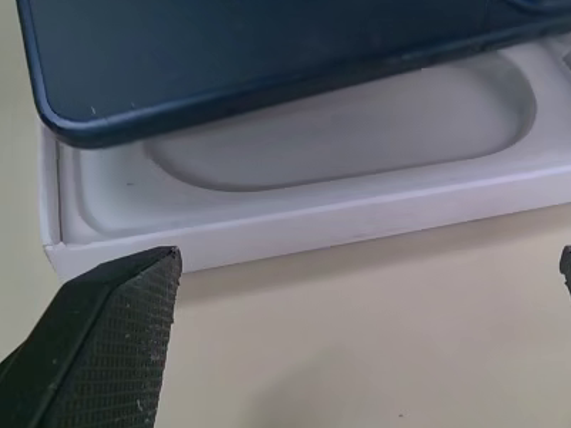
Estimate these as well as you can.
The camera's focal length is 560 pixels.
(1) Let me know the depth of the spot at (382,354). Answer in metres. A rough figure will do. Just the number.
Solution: 0.14
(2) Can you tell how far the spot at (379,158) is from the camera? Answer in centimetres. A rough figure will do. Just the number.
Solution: 18
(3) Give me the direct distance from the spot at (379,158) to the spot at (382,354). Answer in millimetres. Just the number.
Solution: 64
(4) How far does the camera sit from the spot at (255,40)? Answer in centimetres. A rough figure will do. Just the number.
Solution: 14
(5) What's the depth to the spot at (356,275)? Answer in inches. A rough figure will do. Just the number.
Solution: 6
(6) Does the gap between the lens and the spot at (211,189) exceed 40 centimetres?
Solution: no
